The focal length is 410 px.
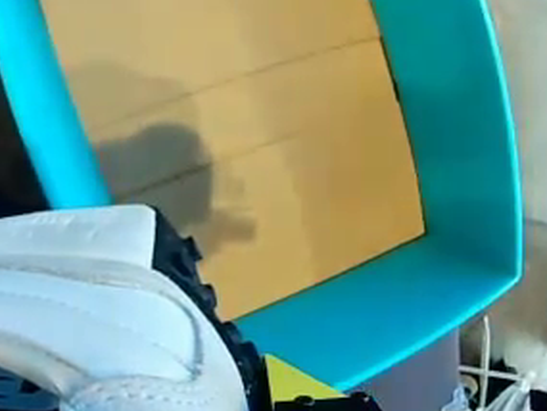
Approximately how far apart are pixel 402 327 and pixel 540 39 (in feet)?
6.207

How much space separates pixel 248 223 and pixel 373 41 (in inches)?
8.22

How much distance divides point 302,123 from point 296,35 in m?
0.079

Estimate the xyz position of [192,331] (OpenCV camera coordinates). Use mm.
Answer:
(-17, 28, 85)

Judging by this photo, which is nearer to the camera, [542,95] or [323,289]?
[323,289]

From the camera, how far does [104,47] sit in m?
0.287

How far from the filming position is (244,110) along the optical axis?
334 mm

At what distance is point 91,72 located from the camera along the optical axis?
28.8 centimetres

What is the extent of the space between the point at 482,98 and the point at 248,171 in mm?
203

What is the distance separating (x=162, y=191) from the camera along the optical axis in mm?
327

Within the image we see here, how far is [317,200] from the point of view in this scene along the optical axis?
372 mm

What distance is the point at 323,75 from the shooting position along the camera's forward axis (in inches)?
13.73

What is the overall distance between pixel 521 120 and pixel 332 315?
5.415 ft

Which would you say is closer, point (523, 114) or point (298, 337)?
point (298, 337)

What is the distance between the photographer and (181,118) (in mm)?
319

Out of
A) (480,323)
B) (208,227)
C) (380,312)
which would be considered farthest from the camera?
(480,323)

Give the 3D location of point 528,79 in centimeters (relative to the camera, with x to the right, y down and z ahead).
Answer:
(116.3, -56.0, 149.9)

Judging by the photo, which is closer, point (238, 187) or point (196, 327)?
point (196, 327)

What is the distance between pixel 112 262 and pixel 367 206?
1.039 ft

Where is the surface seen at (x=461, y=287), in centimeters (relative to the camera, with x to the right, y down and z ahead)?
(16.0, 6.8, 31.1)

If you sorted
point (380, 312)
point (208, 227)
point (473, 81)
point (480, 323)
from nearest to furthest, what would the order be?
point (473, 81), point (380, 312), point (208, 227), point (480, 323)

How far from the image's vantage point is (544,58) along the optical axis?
4.979 feet

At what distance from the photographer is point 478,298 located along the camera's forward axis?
0.958ft
